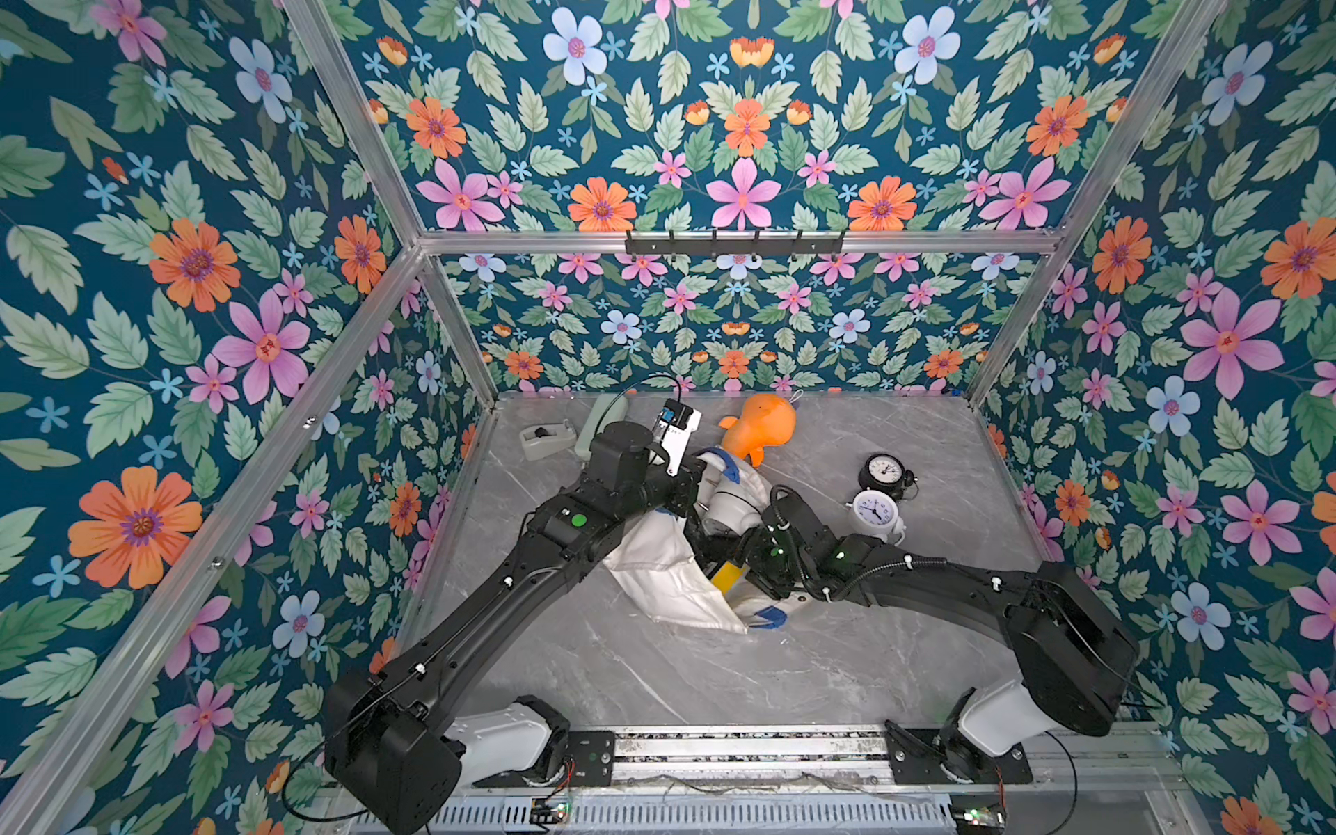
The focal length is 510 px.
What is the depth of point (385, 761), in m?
0.38
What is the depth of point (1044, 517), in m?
1.04
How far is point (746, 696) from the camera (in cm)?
81.7
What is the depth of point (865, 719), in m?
0.79
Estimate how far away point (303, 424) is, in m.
0.68
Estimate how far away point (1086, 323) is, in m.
0.91
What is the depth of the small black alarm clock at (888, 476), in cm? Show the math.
Real size ≈ 12.0 cm
Endpoints: (861, 469), (915, 483)
Size in the image = √((915 - 861)² + (483 - 469)²) = 56 px
Depth = focal length × real size / size in the image = 510 × 12.0 / 56 = 109.3 cm
